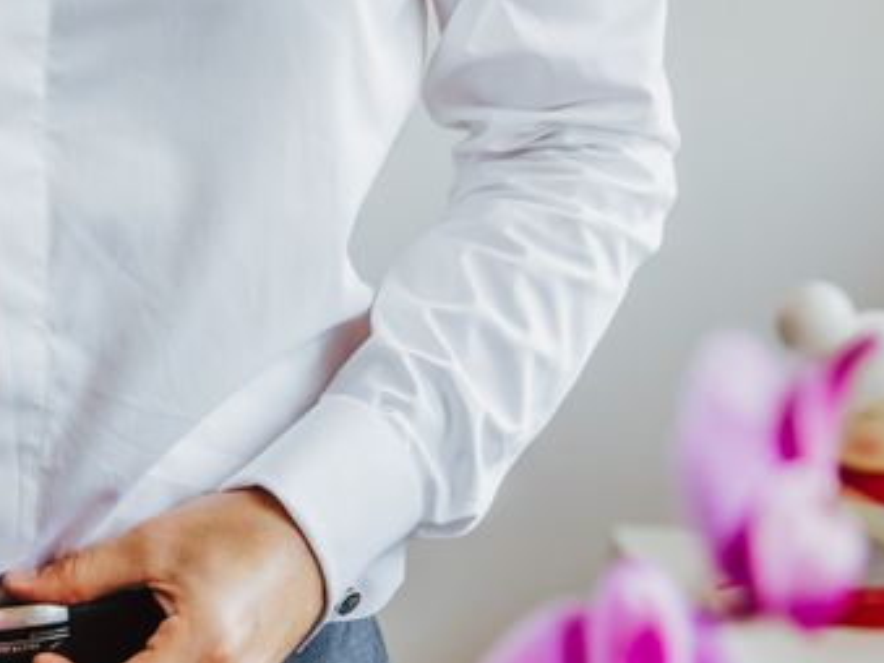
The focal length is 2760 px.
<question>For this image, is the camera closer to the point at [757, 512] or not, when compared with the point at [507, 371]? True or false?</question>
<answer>true</answer>
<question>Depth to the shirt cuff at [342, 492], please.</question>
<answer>1.19 m</answer>
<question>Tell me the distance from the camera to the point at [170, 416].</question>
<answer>1.23 m</answer>
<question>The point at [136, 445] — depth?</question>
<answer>1.23 m</answer>
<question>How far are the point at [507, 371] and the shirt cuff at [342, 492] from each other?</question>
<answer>0.10 m</answer>
